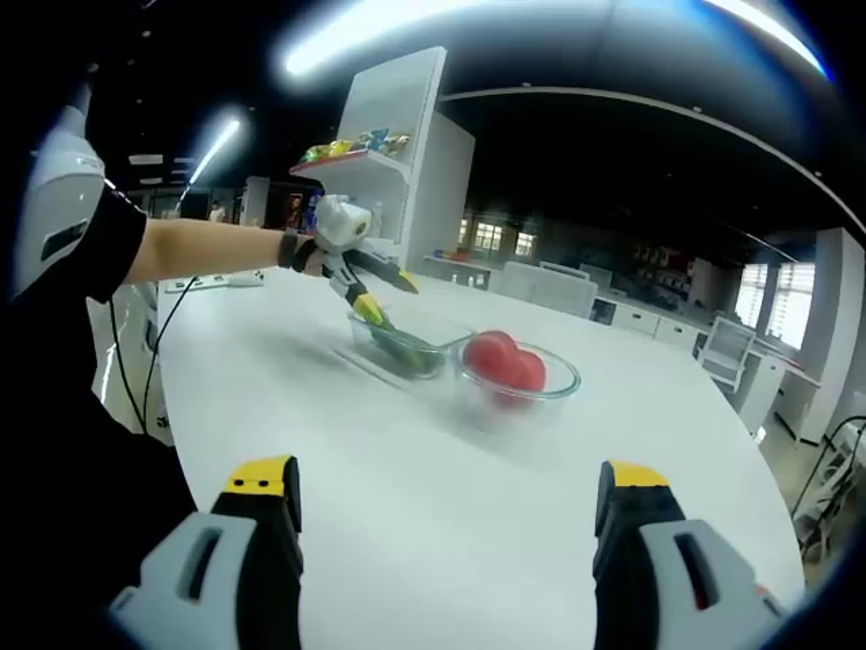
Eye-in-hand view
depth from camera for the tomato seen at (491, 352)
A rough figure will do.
The camera is 30 cm from the tomato seen at (491, 352).
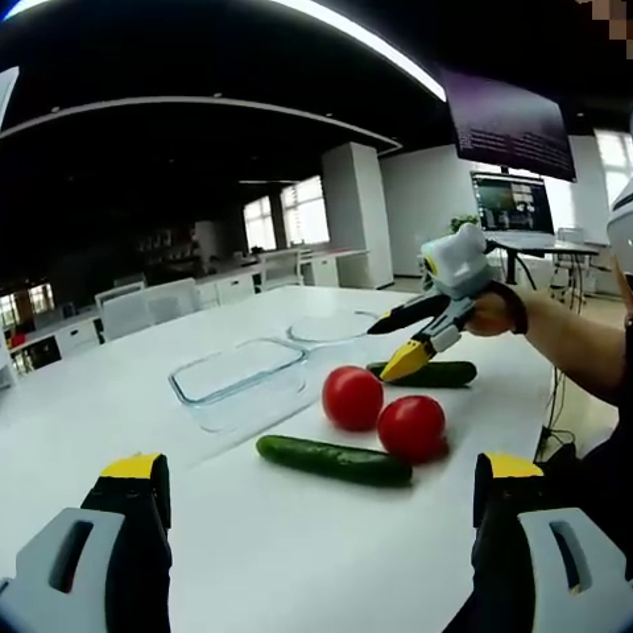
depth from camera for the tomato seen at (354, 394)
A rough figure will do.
The camera is 29 cm from the tomato seen at (354, 394).
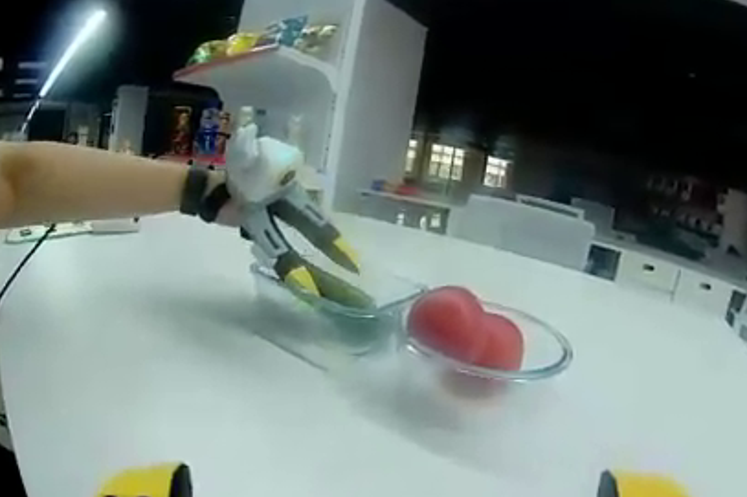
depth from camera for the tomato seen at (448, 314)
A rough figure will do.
The camera is 30 cm from the tomato seen at (448, 314).
